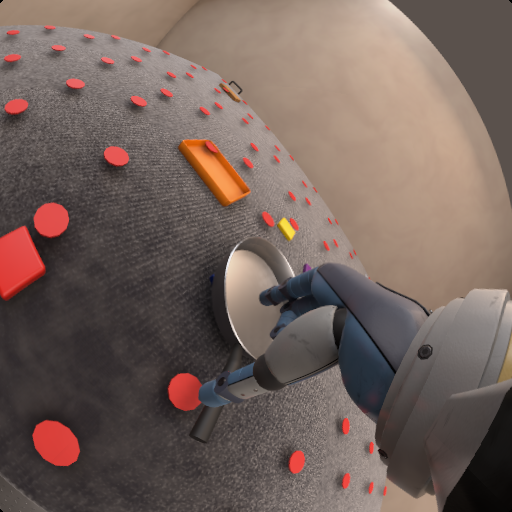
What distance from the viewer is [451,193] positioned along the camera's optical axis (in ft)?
4.259

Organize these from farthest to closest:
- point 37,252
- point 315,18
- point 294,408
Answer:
point 315,18, point 294,408, point 37,252

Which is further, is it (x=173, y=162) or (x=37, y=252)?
(x=173, y=162)

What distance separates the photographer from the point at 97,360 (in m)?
0.184

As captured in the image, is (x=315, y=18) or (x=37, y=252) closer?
(x=37, y=252)

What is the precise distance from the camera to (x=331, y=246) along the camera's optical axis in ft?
3.713

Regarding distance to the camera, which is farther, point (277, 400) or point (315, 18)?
point (315, 18)

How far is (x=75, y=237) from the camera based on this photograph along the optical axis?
0.222 m

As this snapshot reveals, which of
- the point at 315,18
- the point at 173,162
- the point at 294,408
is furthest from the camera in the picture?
the point at 315,18

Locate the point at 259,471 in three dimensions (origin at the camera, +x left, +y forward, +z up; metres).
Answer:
(-0.006, 0.239, -0.368)

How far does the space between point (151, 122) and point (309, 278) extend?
0.578 metres

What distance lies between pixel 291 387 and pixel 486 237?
7.892 ft

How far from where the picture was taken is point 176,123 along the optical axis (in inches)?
21.18

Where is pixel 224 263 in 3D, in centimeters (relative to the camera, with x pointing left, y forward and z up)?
(5.0, 33.9, -1.2)

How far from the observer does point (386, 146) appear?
1389 millimetres

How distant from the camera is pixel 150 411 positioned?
198 mm

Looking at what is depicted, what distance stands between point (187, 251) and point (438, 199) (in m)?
2.049

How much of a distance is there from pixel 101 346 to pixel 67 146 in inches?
13.32

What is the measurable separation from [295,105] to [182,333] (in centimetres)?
188.5

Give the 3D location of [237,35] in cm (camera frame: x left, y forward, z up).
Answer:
(17.5, 128.0, 208.1)

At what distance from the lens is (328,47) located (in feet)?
3.723

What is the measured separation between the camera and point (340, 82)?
127.2cm
